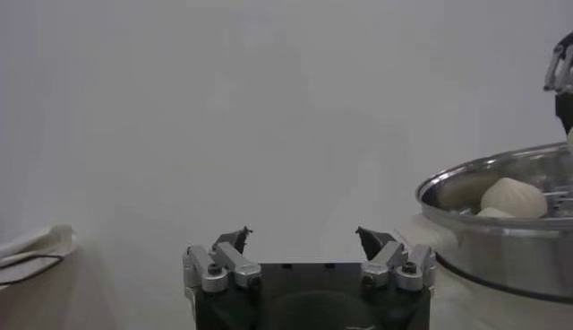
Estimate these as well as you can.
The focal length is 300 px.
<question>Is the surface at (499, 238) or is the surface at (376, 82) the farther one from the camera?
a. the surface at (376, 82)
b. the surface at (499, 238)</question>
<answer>a. the surface at (376, 82)</answer>
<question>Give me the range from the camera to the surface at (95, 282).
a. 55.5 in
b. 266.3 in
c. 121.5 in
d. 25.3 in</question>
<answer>d. 25.3 in</answer>
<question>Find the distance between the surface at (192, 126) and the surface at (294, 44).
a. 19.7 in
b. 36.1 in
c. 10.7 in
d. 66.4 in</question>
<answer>c. 10.7 in</answer>
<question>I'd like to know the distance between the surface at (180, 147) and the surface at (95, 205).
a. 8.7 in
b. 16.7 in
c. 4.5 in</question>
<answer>a. 8.7 in</answer>
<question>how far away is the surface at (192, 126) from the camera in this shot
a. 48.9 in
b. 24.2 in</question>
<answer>b. 24.2 in</answer>
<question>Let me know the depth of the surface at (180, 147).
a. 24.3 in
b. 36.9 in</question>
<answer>a. 24.3 in</answer>
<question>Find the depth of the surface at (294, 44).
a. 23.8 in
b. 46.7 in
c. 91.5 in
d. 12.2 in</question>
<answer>a. 23.8 in</answer>
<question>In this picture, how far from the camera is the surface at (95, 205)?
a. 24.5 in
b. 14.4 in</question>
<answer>a. 24.5 in</answer>
